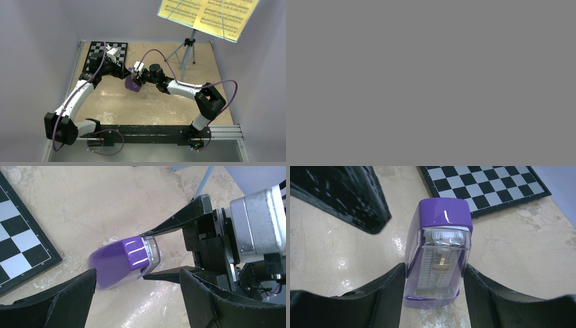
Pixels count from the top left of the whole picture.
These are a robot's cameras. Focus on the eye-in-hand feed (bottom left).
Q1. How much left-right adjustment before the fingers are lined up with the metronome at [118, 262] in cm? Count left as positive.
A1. 2.6

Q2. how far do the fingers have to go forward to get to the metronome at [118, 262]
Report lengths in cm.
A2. 2.8

